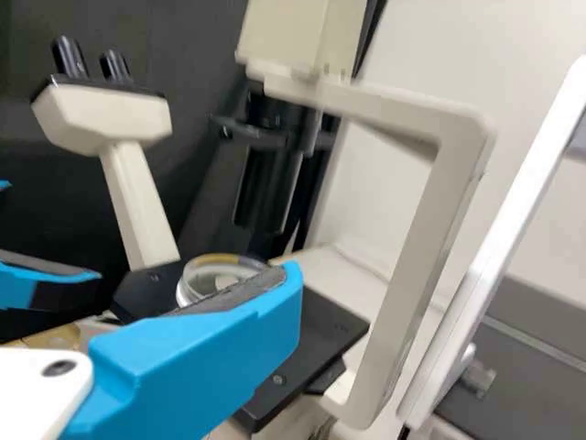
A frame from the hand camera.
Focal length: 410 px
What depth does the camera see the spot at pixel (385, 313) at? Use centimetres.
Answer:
The distance between the lens and the spot at pixel (385, 313) is 28.2 centimetres.
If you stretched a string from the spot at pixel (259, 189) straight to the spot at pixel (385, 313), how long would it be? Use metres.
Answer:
distance from the spot at pixel (259, 189) to the spot at pixel (385, 313) is roughly 0.135 metres
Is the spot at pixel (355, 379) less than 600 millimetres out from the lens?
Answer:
Yes
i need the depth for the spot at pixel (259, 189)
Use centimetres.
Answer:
From where the picture was taken, the spot at pixel (259, 189) is about 33.0 centimetres away.
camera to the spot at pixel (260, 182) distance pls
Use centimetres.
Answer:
The distance between the lens and the spot at pixel (260, 182) is 32.8 centimetres.
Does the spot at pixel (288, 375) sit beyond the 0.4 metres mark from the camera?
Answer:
No
